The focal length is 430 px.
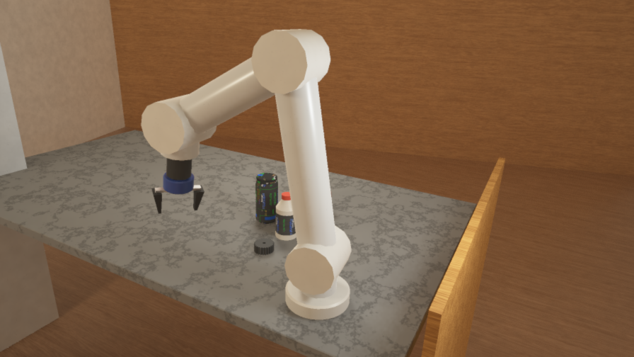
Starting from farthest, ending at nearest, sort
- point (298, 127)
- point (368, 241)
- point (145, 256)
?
point (368, 241) > point (145, 256) > point (298, 127)

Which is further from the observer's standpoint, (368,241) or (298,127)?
(368,241)

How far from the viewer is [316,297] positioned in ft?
2.983

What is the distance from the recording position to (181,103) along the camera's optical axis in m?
0.879

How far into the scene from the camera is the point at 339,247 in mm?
903

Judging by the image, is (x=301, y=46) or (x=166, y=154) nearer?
(x=301, y=46)

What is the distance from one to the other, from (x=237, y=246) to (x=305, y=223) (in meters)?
0.377

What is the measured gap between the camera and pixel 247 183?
1.590 metres

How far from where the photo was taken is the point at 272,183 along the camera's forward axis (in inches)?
49.38

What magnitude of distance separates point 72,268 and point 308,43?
6.860 feet

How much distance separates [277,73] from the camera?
75.6cm

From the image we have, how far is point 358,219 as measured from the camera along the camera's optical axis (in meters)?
1.345

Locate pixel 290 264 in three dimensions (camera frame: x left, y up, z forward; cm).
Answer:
(5.4, -17.6, 88.2)

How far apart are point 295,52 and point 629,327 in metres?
2.139

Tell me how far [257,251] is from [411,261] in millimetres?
405

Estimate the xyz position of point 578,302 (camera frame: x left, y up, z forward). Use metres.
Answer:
(-1.308, -0.618, 2.156)

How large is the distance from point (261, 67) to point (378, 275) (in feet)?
1.915

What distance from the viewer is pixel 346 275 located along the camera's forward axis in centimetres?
105.4

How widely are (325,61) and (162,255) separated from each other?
66.0 centimetres

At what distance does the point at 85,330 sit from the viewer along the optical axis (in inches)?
72.26

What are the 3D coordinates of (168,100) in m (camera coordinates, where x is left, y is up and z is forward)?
(0.305, 0.158, 0.881)

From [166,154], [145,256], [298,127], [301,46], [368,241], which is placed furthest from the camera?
[368,241]
